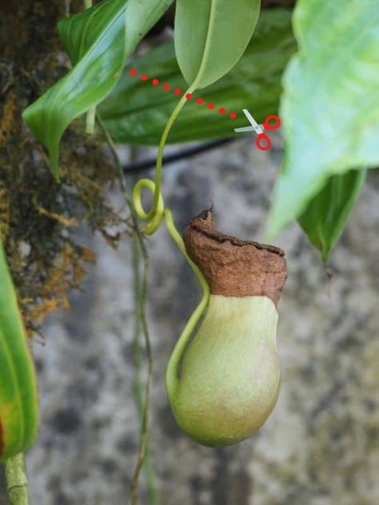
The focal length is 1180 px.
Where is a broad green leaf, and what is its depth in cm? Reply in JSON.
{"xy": [230, 92], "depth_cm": 66.9}
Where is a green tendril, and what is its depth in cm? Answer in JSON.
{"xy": [176, 237], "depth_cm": 49.7}
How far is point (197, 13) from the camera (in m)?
0.467
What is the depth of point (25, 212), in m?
0.615
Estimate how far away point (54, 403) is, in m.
0.866
